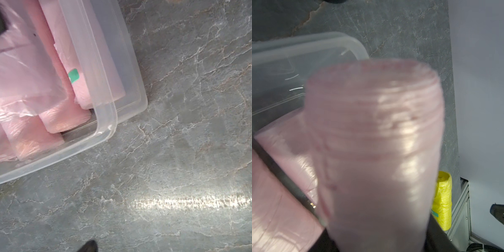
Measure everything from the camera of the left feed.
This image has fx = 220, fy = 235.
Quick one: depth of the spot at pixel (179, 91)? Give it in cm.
roughly 22.7 cm
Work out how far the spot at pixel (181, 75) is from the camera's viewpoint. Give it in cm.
roughly 22.3 cm
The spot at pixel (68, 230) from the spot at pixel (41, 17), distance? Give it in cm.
roughly 26.7 cm
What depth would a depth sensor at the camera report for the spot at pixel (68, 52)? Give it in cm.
roughly 23.2 cm
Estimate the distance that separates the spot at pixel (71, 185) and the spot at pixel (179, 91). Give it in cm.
roughly 20.1 cm
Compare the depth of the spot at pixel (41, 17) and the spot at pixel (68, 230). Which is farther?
the spot at pixel (68, 230)
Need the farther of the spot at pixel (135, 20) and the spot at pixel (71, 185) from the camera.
the spot at pixel (71, 185)
